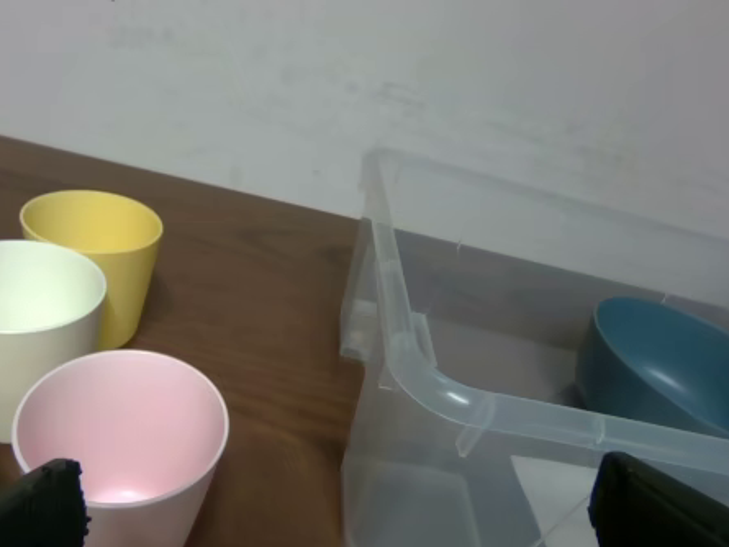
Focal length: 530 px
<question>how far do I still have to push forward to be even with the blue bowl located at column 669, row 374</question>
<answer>0.289 meters</answer>
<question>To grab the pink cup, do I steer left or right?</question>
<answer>left</answer>
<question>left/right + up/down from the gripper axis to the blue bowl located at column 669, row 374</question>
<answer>right by 0.278 meters, down by 0.175 meters</answer>
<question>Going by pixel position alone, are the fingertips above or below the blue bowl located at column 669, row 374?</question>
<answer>below</answer>
